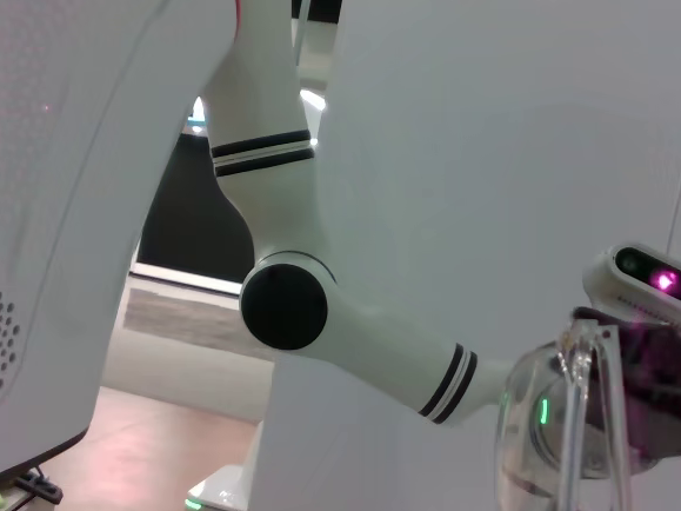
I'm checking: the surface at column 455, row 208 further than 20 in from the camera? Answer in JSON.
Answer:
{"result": true}
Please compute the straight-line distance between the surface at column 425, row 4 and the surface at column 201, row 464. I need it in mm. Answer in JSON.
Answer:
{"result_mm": 2524}
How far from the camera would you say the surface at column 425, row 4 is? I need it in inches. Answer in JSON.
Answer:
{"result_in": 32.2}
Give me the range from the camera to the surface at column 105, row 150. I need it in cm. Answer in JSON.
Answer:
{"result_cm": 29.5}
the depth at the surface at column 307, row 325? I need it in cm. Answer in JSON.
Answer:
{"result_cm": 47.8}
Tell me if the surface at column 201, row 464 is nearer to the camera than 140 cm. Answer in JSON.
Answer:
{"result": false}
